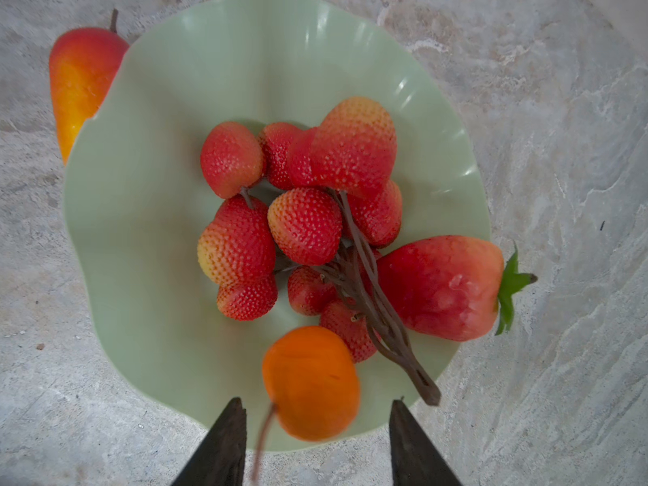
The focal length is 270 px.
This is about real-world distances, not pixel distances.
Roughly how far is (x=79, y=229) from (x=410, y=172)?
0.193 m

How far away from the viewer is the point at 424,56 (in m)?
0.243

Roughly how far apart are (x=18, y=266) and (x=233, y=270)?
0.139 m

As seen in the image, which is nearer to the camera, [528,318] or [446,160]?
[446,160]

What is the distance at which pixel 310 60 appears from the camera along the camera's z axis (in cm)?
17.1

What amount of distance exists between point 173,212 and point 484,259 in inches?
7.09

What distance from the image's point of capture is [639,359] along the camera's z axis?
0.974ft

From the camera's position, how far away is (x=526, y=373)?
0.258 meters

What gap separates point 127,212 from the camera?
5.45 inches

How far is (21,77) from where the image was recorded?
170 millimetres

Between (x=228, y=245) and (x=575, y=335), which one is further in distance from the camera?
(x=575, y=335)

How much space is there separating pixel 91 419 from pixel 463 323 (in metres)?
0.234

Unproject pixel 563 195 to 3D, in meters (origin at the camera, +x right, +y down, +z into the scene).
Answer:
(0.249, -0.046, 0.279)

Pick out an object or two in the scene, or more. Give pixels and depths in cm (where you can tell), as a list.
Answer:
- pale green fruit bowl (150, 219): 14.8 cm
- small orange (312, 381)
- big strawberry (440, 286): 15.5 cm

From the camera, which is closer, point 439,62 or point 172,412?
point 172,412

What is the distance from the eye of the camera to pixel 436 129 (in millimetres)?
184

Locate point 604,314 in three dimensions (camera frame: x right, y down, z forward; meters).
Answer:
(0.303, 0.072, 0.286)

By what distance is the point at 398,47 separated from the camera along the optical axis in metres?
0.168
